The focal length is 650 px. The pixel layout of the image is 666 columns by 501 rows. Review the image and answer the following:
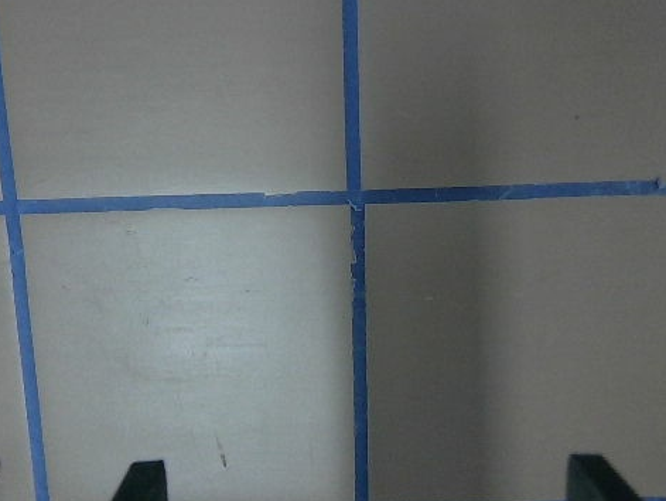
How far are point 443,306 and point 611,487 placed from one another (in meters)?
0.340

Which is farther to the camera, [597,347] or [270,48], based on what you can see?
[597,347]

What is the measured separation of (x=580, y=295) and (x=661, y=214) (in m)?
0.078

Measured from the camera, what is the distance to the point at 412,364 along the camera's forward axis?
478 millimetres

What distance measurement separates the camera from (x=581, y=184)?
454 millimetres

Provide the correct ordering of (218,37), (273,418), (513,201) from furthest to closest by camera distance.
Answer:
(273,418) → (513,201) → (218,37)

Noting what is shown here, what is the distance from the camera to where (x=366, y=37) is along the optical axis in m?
0.430

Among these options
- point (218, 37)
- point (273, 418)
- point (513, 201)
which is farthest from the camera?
point (273, 418)

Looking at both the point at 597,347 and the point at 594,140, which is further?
the point at 597,347

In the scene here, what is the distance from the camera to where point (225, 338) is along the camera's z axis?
0.470 m

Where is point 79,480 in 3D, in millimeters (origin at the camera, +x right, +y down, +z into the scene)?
(-190, 173, 491)

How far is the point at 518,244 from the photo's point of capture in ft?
1.513

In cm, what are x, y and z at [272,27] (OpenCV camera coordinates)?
(-4.0, -14.7, 42.7)

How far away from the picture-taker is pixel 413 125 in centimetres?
44.2

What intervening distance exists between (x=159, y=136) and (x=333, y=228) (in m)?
0.134

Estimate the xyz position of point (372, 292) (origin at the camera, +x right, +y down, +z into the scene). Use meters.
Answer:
(0.028, 0.029, 0.466)

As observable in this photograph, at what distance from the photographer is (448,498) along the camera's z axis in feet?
1.642

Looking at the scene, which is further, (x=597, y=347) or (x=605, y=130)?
(x=597, y=347)

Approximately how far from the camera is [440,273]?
0.464 m

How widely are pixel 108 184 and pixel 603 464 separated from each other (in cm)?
38.2

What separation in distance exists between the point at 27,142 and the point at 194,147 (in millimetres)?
114

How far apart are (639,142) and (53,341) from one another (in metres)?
0.434

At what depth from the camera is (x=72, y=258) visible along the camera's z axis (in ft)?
1.495
